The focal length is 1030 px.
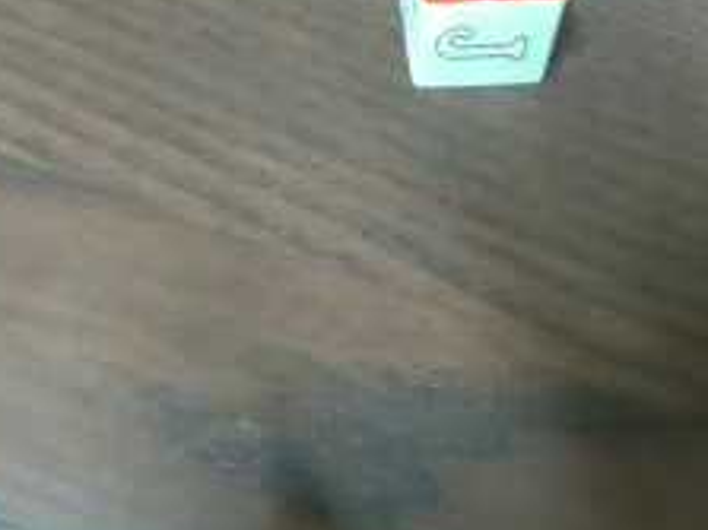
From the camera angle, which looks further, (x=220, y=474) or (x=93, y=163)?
(x=93, y=163)

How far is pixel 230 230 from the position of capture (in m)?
0.211

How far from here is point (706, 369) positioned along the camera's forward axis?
199 millimetres

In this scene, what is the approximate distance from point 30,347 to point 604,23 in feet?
0.466

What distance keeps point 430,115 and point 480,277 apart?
0.039 meters

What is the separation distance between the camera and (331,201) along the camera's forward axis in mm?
214

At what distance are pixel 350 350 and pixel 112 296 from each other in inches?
1.88

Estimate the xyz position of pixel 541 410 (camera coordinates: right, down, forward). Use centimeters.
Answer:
(3.6, 2.8, 19.6)

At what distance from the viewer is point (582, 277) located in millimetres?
207

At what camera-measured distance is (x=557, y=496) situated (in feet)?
0.623

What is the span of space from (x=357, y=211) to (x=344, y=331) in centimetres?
2.6

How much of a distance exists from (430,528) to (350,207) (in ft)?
0.217

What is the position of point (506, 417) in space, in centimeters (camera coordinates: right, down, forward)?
(2.9, 2.9, 19.6)

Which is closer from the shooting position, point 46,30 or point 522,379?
point 522,379

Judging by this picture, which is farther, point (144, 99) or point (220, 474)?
point (144, 99)

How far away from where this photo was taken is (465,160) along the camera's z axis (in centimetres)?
21.8

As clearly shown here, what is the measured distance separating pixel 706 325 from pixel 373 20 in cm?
9.9

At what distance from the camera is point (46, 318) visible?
0.204 m

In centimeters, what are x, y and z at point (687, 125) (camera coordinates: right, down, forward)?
(7.4, -3.1, 22.2)

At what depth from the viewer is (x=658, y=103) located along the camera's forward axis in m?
0.224

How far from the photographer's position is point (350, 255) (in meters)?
0.209
